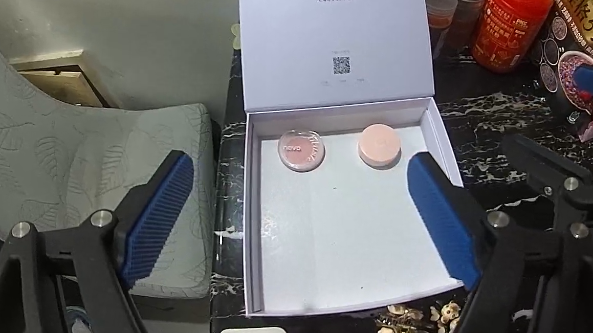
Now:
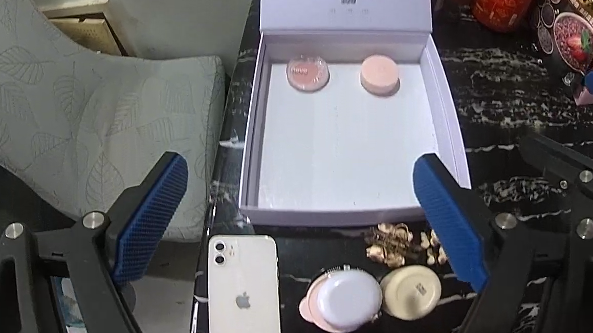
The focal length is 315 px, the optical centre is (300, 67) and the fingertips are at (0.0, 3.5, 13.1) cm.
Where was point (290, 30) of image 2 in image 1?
[279, 109]
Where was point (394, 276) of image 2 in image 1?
out of view
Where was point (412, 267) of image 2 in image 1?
out of view
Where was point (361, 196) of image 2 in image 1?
[369, 280]
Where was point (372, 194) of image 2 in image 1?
[379, 277]
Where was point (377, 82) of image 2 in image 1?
[377, 156]
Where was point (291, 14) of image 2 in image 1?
[279, 90]
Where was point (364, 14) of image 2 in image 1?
[359, 84]
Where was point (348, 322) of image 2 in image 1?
out of view
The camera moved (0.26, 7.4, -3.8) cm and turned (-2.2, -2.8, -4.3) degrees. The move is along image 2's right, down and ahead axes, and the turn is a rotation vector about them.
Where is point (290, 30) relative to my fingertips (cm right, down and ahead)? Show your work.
Same point in image 1: (279, 109)
Lens distortion: small
Without the rotation = (279, 109) rotated by (2.2, 2.8, 4.3) degrees = (292, 96)
Shift in y = 96 - 30 = 66 px
Pixels from centre = 96 - 67 = 29 px
Depth = (focal length · move down - pixels from centre · move ahead) / shift = (315 · 7.4 - 29 · (-3.8)) / 66 = (2331 - (-110.2)) / 66 = 2441.2 / 66 = 37.0 cm
Right of the camera = (x - centre x) · depth / focal length = (290 - 300) · 37.0 / 315 = -1.2 cm
Down from the camera = (y - centre y) · depth / focal length = (30 - 67) · 37.0 / 315 = -4.3 cm
Offset = (right, down, depth) - fingertips = (-1.2, -4.3, 37.0) - (0.0, 3.5, 13.1) = (-1.2, -7.8, 23.9) cm
Between the fingers? no
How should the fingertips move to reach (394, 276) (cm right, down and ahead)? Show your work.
Same point in image 1: out of view, so can't triangulate
Depth ≈ 21.5 cm
Right of the camera ≈ 8.0 cm
Down from the camera ≈ 17.7 cm
Offset = (right, down, depth) - fingertips = (8.0, 17.7, 21.5) - (0.0, 3.5, 13.1) = (8.0, 14.2, 8.4) cm
Between the fingers? no
